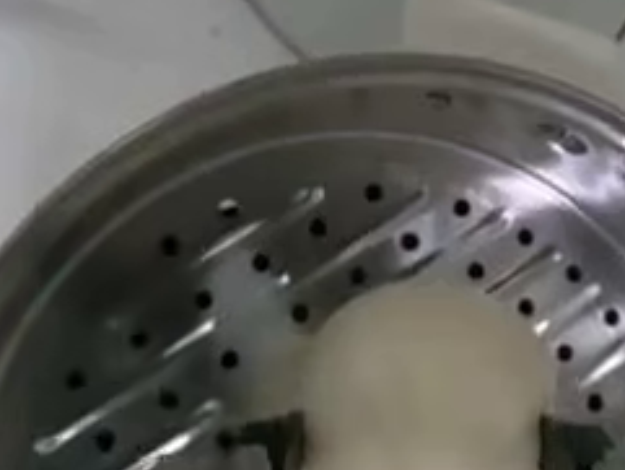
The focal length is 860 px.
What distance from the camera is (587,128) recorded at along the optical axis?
269 millimetres

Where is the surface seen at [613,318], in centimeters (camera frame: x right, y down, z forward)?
(11.9, 3.3, 33.1)

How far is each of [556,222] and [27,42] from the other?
28.9cm

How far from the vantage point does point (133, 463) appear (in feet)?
0.957

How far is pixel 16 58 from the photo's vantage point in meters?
0.454

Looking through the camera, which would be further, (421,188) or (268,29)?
(268,29)

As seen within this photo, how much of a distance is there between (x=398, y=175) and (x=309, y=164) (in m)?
0.034

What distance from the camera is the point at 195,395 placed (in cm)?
29.9

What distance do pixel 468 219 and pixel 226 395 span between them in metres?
0.111

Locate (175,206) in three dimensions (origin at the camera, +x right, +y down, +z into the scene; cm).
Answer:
(-4.8, -1.0, 30.7)

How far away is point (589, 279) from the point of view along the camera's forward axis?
13.00 inches

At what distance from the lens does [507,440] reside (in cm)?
21.8

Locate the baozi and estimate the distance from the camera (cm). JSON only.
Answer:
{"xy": [424, 403], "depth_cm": 21.9}

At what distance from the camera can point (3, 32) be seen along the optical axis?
0.456m

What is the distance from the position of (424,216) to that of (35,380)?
0.147 m

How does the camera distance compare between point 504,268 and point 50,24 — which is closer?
point 504,268

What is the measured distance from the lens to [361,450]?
218 millimetres

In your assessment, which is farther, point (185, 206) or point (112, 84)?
point (112, 84)
